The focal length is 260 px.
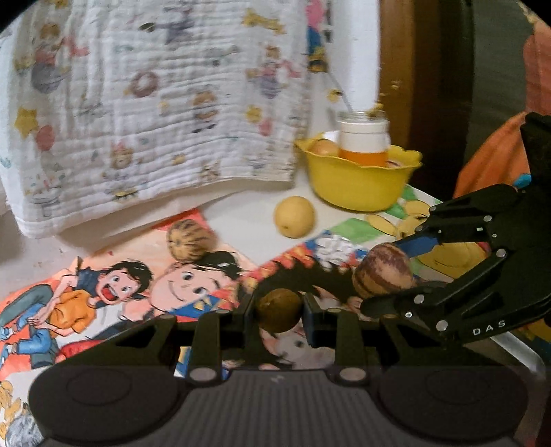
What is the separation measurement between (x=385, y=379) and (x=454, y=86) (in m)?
0.715

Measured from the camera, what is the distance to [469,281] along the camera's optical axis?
0.117 meters

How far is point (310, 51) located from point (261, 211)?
30.8 cm

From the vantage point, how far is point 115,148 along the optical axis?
23.6 centimetres

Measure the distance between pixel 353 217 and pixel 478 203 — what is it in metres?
0.251

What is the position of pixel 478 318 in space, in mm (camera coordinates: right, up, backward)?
(107, -43, -100)

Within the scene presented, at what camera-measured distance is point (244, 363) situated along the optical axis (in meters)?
0.198

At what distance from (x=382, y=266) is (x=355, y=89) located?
48.5cm

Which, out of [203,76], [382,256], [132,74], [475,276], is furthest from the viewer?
[203,76]

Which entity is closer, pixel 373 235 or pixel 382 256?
pixel 382 256

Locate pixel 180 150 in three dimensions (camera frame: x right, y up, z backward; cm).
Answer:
(-12.6, 11.4, -29.8)

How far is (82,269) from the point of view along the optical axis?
0.900ft

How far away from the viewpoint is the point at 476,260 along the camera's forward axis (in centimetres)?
30.5

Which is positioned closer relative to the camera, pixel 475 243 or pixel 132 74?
pixel 132 74

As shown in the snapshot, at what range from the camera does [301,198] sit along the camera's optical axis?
347mm

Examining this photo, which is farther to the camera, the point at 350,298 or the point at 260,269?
the point at 260,269

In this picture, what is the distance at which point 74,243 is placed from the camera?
0.244 meters

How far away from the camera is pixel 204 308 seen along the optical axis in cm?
24.7

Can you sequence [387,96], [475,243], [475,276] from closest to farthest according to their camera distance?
1. [475,276]
2. [475,243]
3. [387,96]

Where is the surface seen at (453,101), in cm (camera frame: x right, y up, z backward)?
(44.9, 35.3, -47.0)

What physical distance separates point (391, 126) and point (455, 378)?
0.525m

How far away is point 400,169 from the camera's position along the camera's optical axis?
0.331 m

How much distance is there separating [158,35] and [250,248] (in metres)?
0.304
